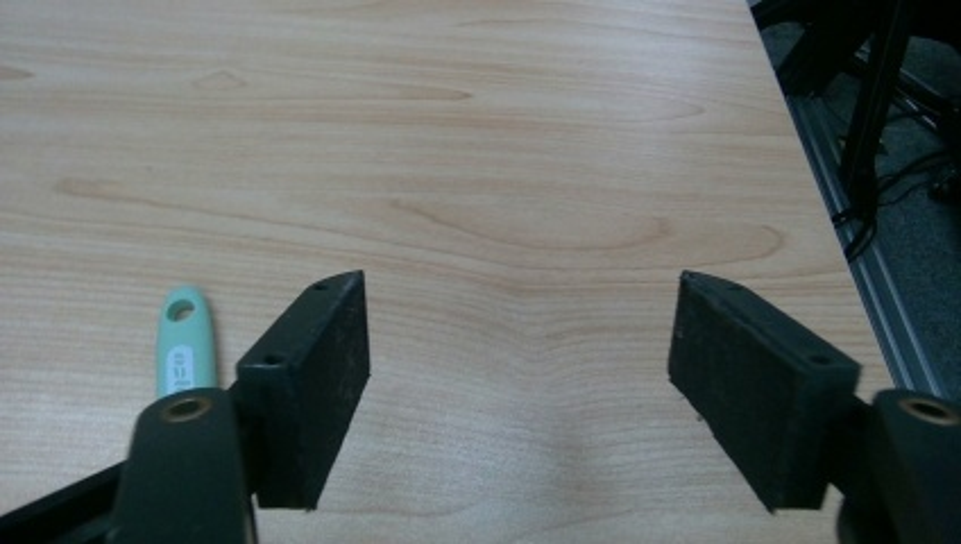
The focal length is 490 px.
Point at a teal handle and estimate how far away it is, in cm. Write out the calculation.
Pixel: (184, 332)
Edges: (157, 341), (211, 341)
Span in pixels = 211 - 157 = 54 px
Real span ~ 1.5 cm
Depth = focal length * real span / span in pixels = 490 * 1.5 / 54 = 13.6 cm
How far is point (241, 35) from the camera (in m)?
0.218
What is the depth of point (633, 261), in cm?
17.1
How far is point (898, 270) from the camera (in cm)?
88.3
